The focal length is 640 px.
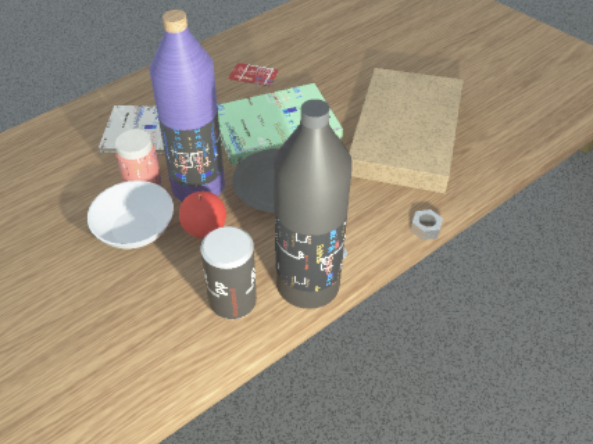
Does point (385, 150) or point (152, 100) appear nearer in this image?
point (385, 150)

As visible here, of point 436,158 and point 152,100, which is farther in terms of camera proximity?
point 152,100

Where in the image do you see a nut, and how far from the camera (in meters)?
(429, 219), 0.978 meters

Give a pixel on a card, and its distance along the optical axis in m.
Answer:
[253,74], 1.224 m

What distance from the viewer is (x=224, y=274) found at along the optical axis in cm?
78.6

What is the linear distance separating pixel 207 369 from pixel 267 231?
0.240 metres

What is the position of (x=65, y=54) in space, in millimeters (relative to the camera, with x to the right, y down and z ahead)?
(-997, -726, 2656)

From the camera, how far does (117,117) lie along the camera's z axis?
1.124 metres

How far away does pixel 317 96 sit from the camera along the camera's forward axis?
1144 mm

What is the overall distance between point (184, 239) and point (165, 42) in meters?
0.298

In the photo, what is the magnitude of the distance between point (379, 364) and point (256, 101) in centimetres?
88.8

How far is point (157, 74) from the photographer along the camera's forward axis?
0.831m

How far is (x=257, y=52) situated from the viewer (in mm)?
1274

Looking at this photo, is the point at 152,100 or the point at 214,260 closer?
the point at 214,260

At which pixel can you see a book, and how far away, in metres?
[265, 121], 1.099 metres

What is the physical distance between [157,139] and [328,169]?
1.571 feet

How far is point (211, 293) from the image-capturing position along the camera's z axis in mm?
834

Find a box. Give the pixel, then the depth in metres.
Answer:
(407, 129), 1.067 metres

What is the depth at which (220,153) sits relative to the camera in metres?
0.967

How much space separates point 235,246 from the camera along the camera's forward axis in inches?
31.29

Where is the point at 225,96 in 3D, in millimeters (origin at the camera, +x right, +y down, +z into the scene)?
(-132, -234, 1181)
